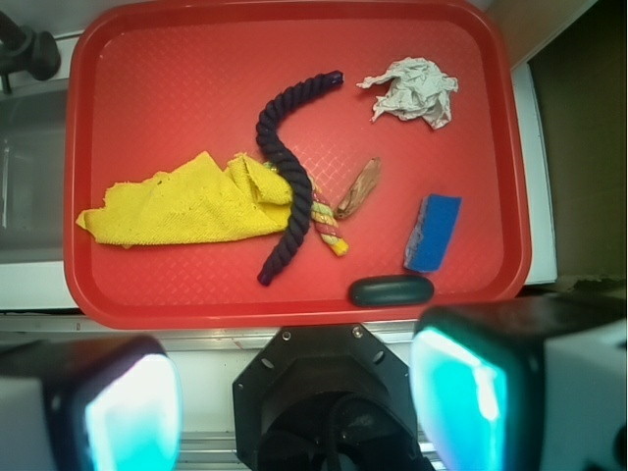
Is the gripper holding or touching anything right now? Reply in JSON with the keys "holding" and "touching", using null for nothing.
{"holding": null, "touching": null}
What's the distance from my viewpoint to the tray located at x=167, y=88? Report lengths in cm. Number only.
30.0
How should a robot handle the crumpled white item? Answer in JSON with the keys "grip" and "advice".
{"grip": "light pinch", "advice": "Close gently around the middle of the crumpled item and lift slowly, since it looks thin and could tear or flatten."}
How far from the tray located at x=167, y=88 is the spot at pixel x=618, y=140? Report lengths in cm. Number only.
39.2
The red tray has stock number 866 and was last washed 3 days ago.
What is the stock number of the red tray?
Stock number 866
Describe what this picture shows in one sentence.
Looking down past an open gripper, a red tray holds a yellow cloth, a dark twisted rope, a smaller multicoloured rope piece, crumpled white paper, a brown wrinkled item, a blue block and a dark oval object.
